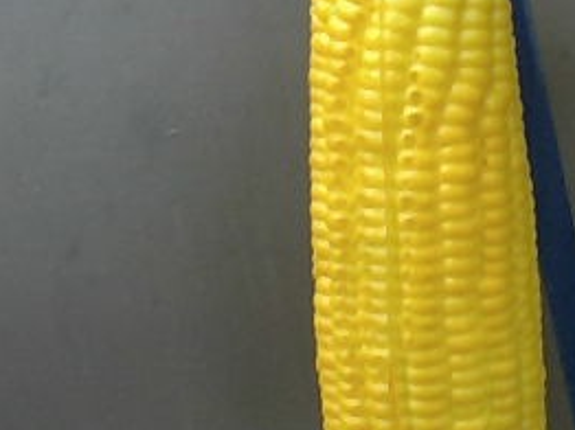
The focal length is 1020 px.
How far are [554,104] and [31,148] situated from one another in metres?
0.131

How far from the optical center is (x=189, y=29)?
24.7 centimetres

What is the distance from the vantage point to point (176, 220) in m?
0.262

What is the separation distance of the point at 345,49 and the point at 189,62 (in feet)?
0.193

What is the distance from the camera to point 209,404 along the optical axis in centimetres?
27.6

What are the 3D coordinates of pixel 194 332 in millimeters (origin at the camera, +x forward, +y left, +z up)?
(270, 24, -31)

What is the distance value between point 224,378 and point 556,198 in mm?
99

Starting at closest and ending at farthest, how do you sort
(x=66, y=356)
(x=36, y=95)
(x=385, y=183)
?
(x=385, y=183) → (x=36, y=95) → (x=66, y=356)

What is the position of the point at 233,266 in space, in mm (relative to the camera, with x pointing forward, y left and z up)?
(263, 14, -13)

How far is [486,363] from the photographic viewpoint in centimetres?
21.2

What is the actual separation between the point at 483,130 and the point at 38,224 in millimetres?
125

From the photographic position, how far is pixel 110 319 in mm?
273

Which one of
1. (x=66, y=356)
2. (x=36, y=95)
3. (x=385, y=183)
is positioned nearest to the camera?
(x=385, y=183)

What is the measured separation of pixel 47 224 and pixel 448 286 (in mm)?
114

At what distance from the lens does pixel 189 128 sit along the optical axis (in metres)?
0.254

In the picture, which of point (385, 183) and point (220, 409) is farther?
point (220, 409)

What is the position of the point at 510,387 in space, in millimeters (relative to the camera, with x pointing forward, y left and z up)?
(215, -47, -37)

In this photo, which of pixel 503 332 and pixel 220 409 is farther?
pixel 220 409

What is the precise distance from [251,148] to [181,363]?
63mm

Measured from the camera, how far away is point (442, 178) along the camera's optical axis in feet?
0.663

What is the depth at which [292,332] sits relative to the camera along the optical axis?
266 mm

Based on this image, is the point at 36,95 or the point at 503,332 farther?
the point at 36,95

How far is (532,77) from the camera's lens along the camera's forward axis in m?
0.235
